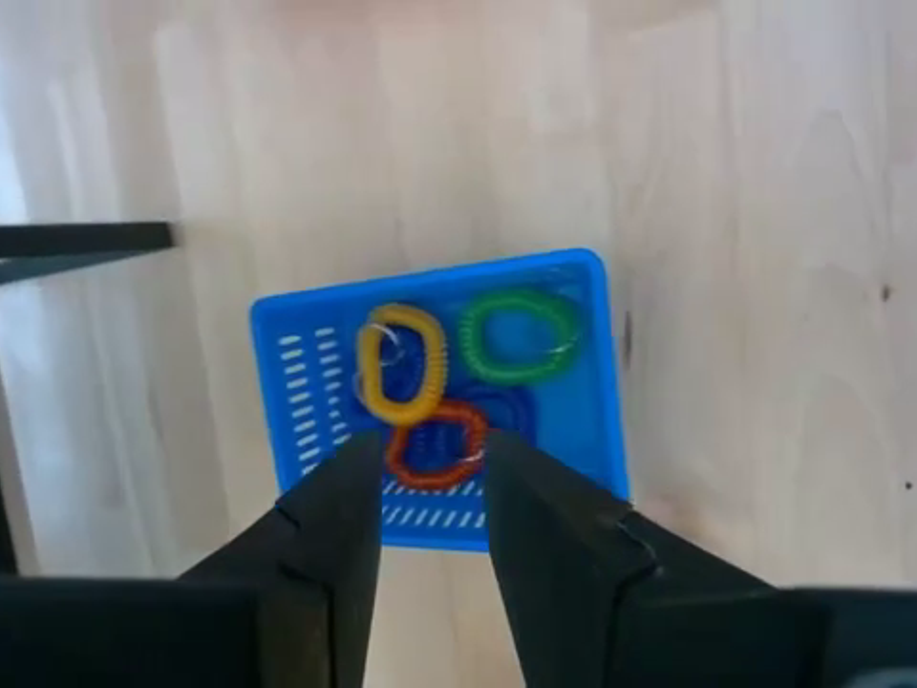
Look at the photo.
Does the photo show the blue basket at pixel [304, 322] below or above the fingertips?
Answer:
Above.
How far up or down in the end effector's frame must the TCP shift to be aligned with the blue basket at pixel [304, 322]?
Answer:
Down by 0.03 meters.
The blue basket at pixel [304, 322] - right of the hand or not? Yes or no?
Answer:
no
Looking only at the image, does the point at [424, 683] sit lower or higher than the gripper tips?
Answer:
Lower.
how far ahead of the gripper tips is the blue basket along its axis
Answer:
Roughly 0.19 meters.
